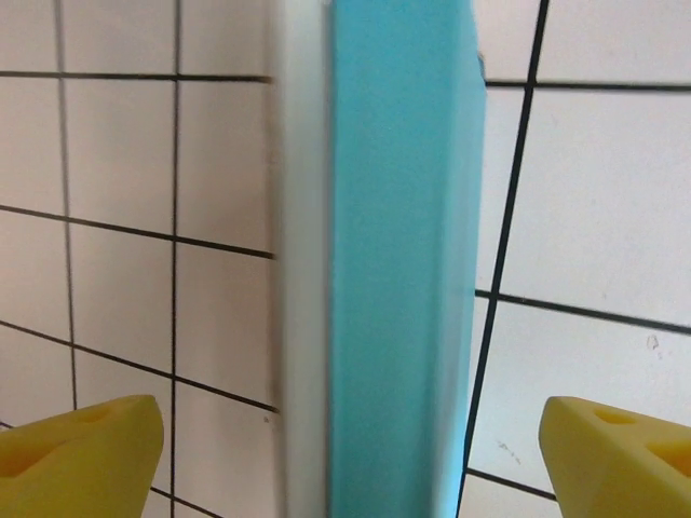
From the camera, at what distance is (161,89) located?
0.865ft

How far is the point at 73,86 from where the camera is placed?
11.38 inches

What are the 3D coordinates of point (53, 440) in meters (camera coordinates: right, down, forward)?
(-0.049, 0.030, 0.071)

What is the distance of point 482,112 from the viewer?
0.20m

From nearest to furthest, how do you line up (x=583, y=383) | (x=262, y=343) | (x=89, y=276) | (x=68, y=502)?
1. (x=68, y=502)
2. (x=583, y=383)
3. (x=262, y=343)
4. (x=89, y=276)

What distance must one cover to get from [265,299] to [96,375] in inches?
6.75

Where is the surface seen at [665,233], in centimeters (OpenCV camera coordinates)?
(13.9, -1.2, 18.3)

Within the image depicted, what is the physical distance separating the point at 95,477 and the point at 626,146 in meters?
0.22

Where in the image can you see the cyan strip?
(400,259)

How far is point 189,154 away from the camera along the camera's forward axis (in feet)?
0.87

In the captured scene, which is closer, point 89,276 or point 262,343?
point 262,343

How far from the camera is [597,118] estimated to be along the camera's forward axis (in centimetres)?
18.5

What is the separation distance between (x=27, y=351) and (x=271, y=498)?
9.55 inches

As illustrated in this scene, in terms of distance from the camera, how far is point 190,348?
290mm

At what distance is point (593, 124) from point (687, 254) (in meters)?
0.07

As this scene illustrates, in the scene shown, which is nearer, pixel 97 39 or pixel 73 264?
pixel 97 39

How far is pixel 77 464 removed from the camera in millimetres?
67

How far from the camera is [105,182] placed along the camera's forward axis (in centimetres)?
29.3
